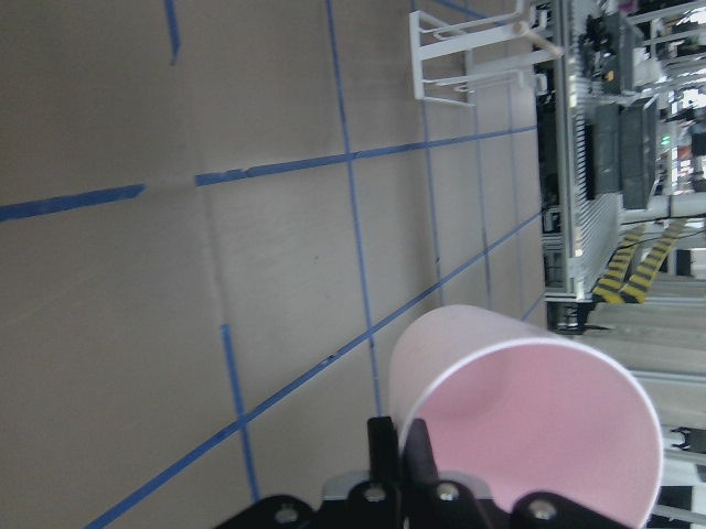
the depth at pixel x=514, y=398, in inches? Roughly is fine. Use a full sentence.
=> The distance from the camera to pixel x=514, y=398 is 8 inches.
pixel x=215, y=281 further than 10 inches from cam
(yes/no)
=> yes
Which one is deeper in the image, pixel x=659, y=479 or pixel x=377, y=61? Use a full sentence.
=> Given pixel x=377, y=61 and pixel x=659, y=479, the farther one from the lens is pixel x=377, y=61.
